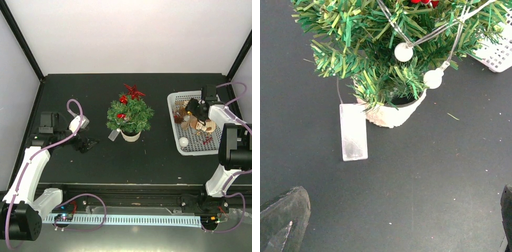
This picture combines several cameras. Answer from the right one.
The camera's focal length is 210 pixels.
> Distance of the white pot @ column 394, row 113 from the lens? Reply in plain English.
The distance from the camera to the white pot @ column 394, row 113 comes out to 11in.
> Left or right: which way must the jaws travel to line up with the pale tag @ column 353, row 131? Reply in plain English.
In this image, the pale tag @ column 353, row 131 sits on the gripper's left.
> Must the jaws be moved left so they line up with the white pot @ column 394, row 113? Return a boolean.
true
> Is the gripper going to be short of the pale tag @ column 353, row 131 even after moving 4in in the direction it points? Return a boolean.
true
